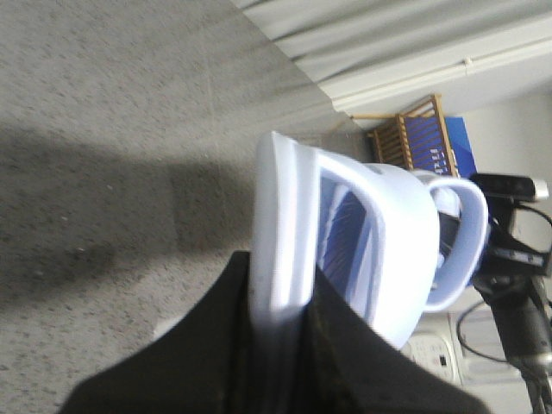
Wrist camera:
(1) How far away from the viewer does the surface at column 406, row 265 sit? [millimeters]
Solution: 157 millimeters.
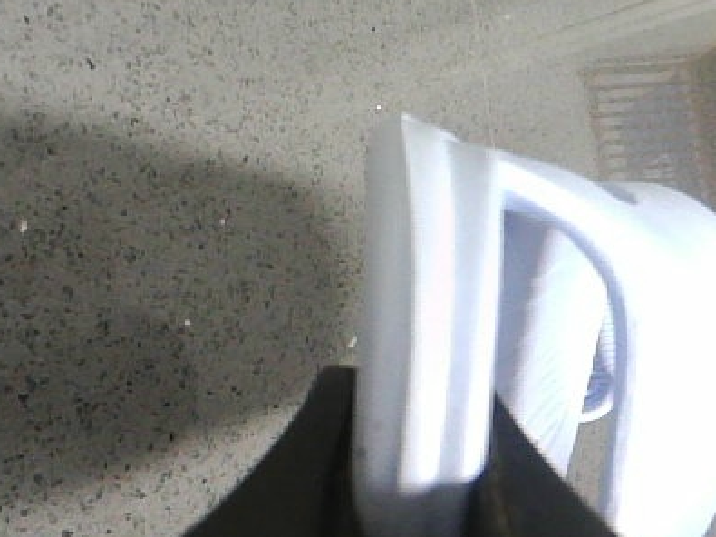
(2) How far away from the viewer does the surface at column 680, row 138 sit? [millimeters]
Solution: 859 millimeters.
